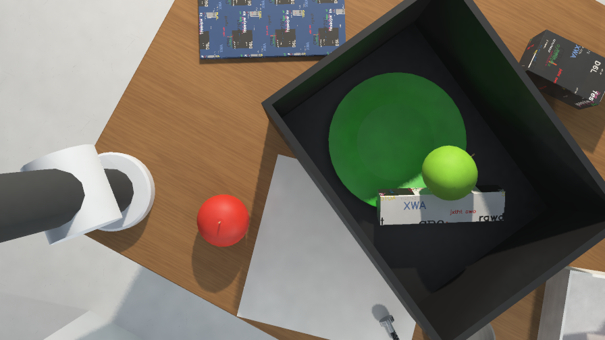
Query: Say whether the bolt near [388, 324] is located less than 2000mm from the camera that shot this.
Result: yes
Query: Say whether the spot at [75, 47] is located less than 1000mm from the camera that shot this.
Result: no
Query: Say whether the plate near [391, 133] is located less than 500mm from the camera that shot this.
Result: no
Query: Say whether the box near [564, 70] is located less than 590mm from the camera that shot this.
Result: no
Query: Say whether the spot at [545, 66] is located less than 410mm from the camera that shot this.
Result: no
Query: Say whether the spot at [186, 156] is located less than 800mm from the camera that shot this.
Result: no
